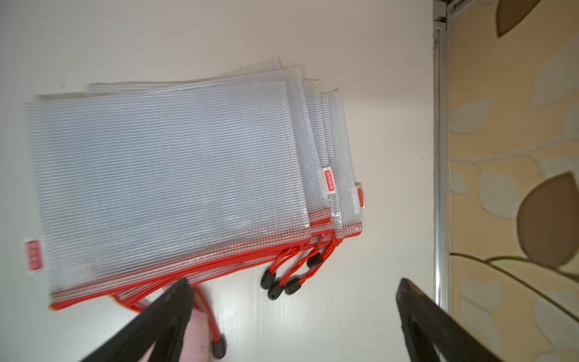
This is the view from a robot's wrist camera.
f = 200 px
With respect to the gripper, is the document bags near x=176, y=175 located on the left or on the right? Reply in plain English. Left, no doubt.
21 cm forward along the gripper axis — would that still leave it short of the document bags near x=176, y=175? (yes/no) No.
